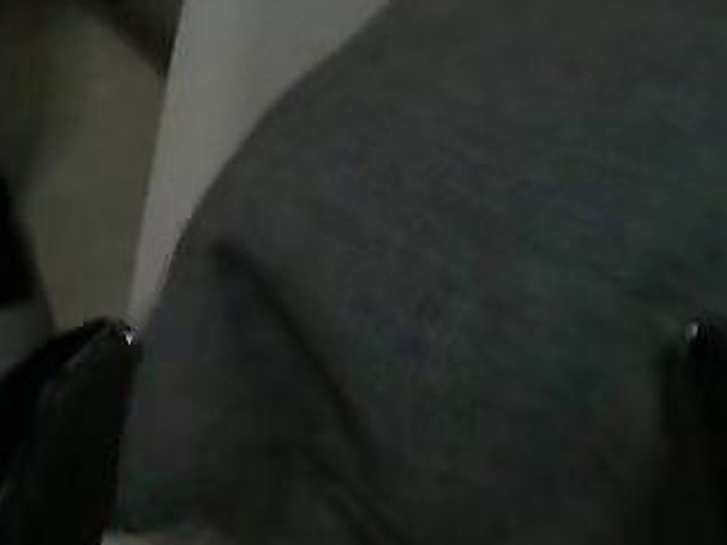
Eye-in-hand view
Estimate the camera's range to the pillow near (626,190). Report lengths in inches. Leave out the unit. 4.7
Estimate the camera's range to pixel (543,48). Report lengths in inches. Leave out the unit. 5.3
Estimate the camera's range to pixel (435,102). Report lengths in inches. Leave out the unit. 5.0
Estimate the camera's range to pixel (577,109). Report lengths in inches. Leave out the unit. 5.1
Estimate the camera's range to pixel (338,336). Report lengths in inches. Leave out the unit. 4.4
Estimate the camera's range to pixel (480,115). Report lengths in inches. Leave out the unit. 5.0
